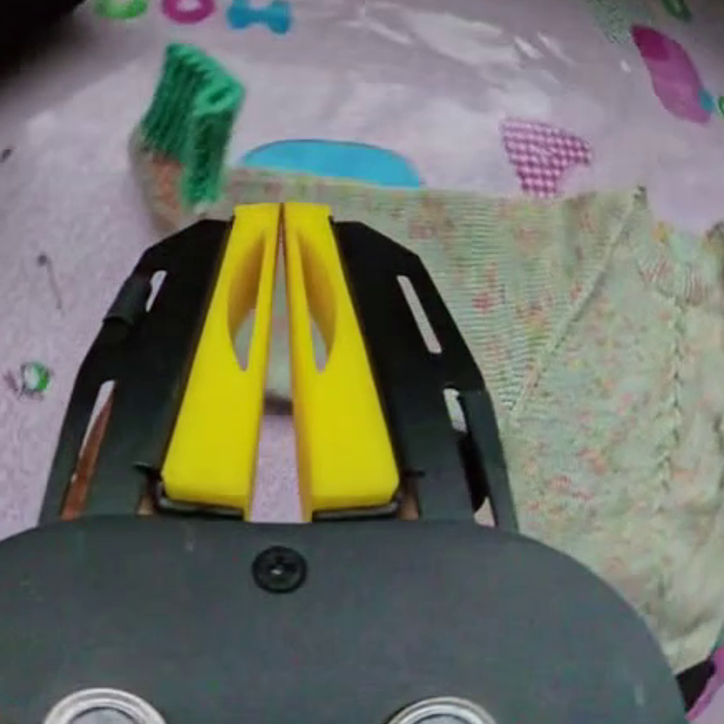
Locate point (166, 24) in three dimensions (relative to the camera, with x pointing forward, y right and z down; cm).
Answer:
(21.7, -11.6, -20.4)

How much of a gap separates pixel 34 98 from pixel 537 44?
1.268 feet

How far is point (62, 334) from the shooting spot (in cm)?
20.6

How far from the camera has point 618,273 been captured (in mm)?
336

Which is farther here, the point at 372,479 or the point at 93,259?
the point at 93,259

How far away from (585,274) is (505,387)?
0.357ft

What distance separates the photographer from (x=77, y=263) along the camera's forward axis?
0.207m

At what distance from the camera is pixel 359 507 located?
7.2cm

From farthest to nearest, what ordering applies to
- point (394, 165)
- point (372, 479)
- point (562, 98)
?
point (562, 98), point (394, 165), point (372, 479)

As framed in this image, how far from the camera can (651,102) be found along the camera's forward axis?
0.374m

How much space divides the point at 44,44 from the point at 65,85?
3.8cm

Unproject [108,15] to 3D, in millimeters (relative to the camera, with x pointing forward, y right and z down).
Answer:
(203, -153, -208)

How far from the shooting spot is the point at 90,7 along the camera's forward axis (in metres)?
0.198

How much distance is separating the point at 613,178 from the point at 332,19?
257mm

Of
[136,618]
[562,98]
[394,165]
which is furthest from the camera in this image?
[562,98]

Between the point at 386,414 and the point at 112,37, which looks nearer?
the point at 386,414

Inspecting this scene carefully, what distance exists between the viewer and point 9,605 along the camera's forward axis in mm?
43

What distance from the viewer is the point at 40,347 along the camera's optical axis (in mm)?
203

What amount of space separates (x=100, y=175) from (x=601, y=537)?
0.405 meters

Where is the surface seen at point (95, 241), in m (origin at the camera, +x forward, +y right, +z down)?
(0.210, -0.138, -0.057)

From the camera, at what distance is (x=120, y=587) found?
49 millimetres

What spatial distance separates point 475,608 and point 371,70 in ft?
0.989

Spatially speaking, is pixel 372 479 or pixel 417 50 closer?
pixel 372 479
